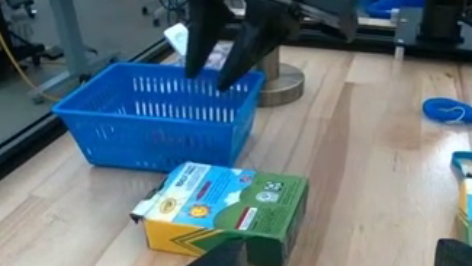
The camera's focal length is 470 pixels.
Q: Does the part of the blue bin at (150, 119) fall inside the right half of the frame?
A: no
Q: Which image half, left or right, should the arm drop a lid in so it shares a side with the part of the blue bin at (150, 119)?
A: left
